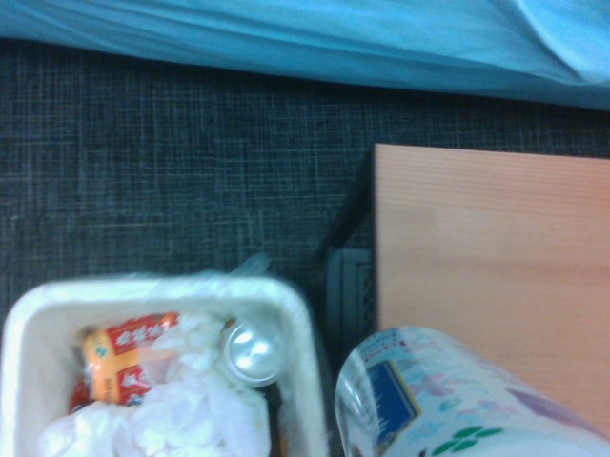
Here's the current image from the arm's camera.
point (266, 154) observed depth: 797 mm.
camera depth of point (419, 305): 350 mm.
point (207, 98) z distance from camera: 803 mm.
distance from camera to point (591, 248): 361 mm.
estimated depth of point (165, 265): 765 mm.
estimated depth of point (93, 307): 416 mm.
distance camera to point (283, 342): 438 mm.
